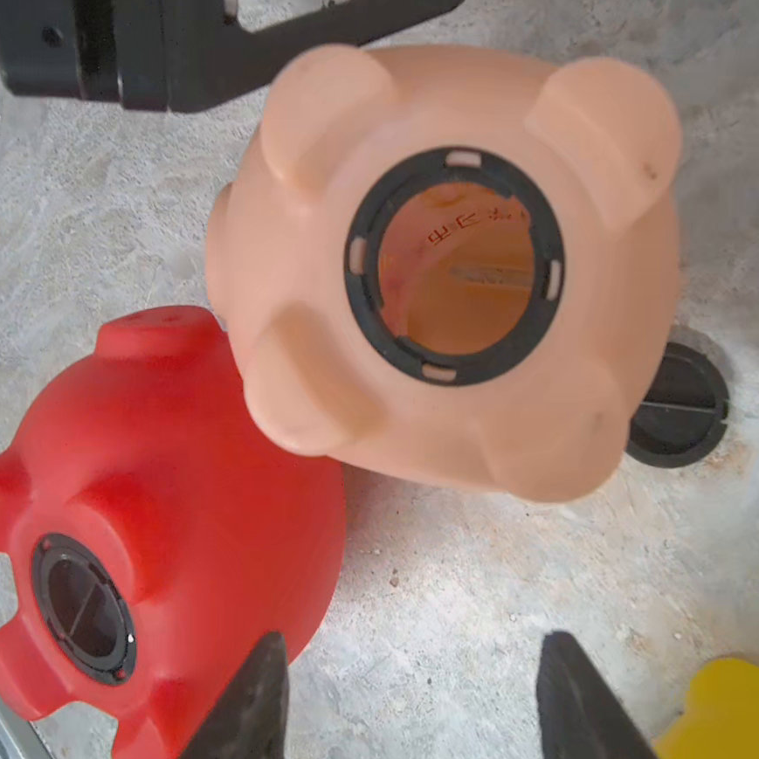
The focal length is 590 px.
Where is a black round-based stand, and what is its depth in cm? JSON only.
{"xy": [679, 421], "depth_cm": 18.6}
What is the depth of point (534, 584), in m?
0.206
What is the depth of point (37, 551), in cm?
16.8
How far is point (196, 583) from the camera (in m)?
0.153
